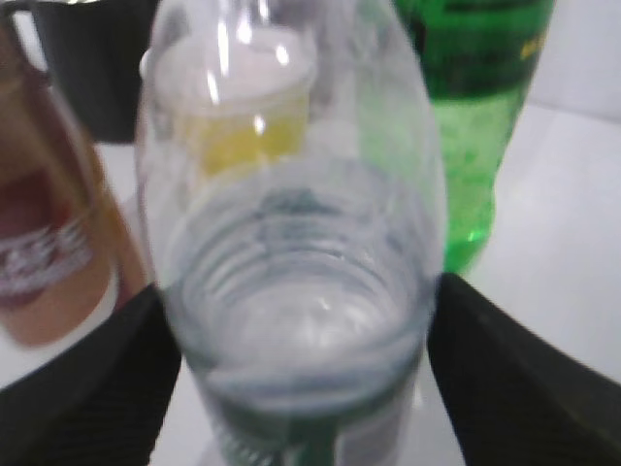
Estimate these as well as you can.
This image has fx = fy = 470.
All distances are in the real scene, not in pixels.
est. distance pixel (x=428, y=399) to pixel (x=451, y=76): 4.1 inches.
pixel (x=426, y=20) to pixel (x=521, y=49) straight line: 1.1 inches.
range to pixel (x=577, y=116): 11.9 inches.
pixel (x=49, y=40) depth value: 10.5 inches.
